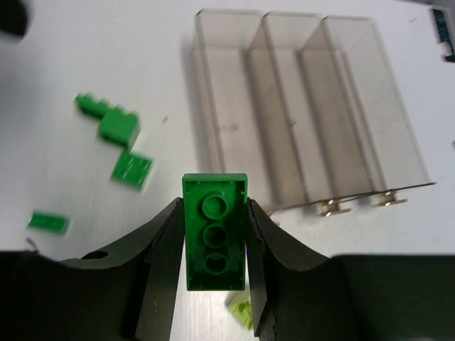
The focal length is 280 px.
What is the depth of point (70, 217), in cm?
27.4
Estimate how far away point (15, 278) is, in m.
0.034
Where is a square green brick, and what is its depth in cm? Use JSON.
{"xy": [131, 170], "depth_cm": 28.0}
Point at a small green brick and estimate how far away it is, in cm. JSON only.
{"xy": [43, 220], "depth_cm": 25.5}
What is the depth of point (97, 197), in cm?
28.4
